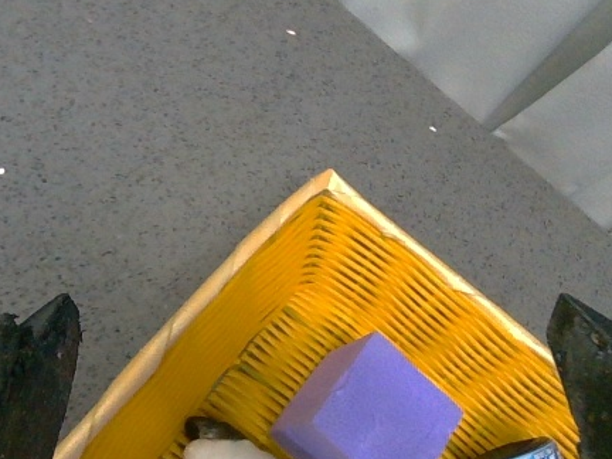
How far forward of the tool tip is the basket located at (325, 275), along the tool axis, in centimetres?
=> Looks like 19.6 centimetres.
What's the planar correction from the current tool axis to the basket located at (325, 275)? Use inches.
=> Move the gripper 1.2 inches right and 5.3 inches down.
